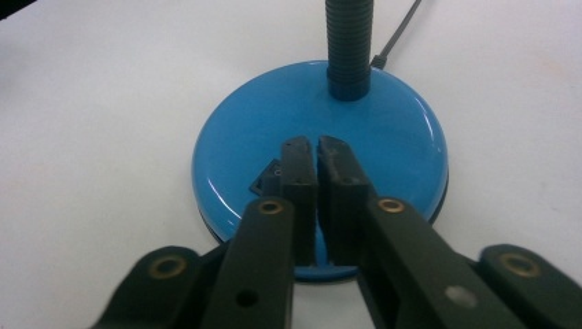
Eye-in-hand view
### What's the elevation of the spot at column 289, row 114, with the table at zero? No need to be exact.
25 millimeters

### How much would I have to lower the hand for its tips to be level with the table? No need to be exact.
50 millimeters

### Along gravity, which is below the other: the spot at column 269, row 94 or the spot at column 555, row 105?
the spot at column 555, row 105

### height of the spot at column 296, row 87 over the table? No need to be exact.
25 millimeters

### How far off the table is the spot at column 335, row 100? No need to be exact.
25 millimeters

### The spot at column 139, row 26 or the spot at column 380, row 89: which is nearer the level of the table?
the spot at column 139, row 26

